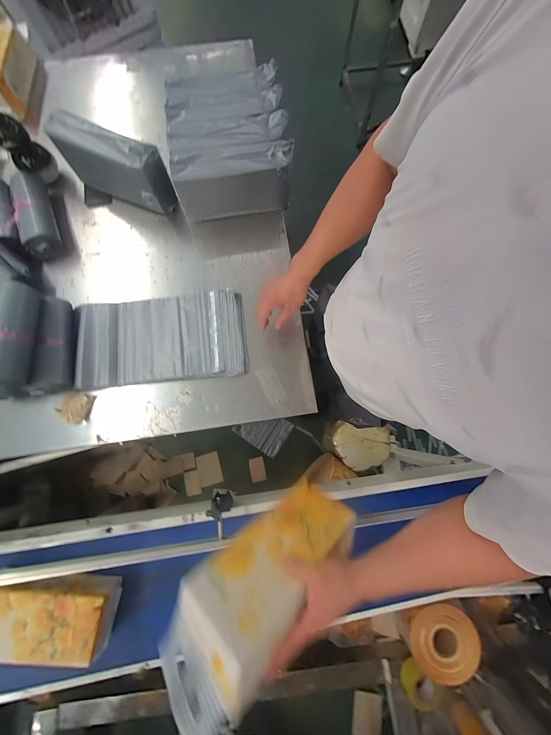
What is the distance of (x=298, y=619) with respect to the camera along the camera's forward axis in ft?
1.149

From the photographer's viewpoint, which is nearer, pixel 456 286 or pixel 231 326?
pixel 456 286

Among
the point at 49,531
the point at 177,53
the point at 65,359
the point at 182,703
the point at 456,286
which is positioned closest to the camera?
the point at 456,286

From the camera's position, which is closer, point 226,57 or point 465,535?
point 465,535

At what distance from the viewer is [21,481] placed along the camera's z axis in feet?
3.721

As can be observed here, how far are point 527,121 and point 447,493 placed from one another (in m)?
0.926

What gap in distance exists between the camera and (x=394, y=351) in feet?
0.950

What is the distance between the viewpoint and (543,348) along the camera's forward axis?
0.158 meters

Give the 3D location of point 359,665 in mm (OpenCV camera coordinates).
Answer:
(364, 1282, 1040)

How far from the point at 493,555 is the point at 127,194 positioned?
115.6cm

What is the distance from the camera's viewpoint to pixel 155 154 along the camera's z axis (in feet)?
2.004

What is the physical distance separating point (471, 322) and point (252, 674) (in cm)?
46.7

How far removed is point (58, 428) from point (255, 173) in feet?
2.698

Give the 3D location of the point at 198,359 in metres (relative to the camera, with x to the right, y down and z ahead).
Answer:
(-0.200, -0.021, 0.628)

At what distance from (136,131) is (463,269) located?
1.232 meters

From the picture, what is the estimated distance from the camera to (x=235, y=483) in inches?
53.04

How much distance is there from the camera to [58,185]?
0.795m

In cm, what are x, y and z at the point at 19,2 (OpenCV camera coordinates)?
(-124.6, -177.8, 117.6)

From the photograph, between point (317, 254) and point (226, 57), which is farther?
point (226, 57)

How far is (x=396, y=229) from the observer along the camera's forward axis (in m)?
0.239

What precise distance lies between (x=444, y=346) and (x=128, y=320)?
712mm

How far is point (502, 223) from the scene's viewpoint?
158 mm

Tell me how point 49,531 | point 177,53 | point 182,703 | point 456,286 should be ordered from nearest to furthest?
1. point 456,286
2. point 182,703
3. point 49,531
4. point 177,53
